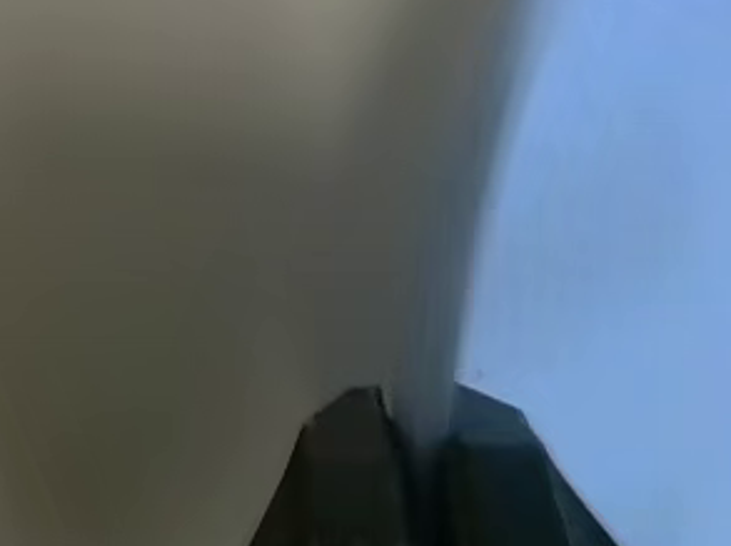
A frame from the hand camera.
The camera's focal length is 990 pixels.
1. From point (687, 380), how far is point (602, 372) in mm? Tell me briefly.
Around 15 millimeters.
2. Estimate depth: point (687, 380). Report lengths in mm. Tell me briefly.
It's roughly 124 millimeters from the lens.
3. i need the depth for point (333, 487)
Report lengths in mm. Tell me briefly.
I'd say 71 millimeters.
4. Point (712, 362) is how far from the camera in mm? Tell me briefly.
126 millimeters from the camera.
